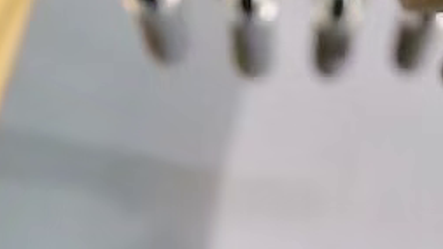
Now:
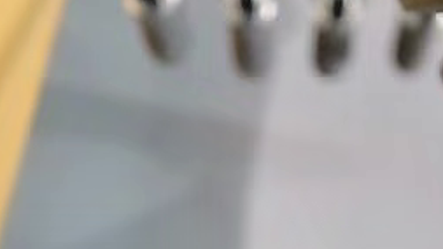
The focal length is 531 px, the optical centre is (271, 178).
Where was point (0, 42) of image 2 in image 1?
out of view
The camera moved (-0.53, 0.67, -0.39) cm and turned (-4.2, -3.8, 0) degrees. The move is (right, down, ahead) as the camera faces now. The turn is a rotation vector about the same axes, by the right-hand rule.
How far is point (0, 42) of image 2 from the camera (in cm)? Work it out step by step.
In image 1: out of view, so can't triangulate
Depth ≈ 38.0 cm
